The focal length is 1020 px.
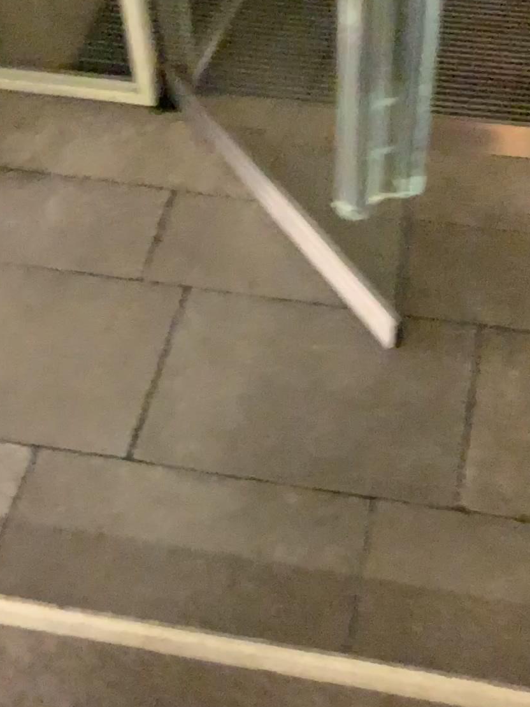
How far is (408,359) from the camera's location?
2.53 meters

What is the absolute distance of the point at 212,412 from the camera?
8.06 feet

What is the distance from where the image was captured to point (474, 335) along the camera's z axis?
2.58 meters

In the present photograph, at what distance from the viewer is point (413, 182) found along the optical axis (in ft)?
8.47

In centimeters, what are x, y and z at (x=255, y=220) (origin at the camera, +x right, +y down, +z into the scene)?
(-3, -37, 287)

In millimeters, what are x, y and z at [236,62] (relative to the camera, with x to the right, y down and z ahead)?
(-90, -928, 3350)

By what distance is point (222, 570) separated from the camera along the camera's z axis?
2183 millimetres

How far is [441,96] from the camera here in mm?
3188

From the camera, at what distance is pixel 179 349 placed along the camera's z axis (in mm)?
2585

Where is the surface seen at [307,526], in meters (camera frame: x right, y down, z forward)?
(0.10, 0.38, 2.24)

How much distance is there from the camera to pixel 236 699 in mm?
1837

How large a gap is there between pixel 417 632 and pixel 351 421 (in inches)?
21.9

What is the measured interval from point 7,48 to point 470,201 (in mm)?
1656

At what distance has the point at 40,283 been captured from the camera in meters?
2.76
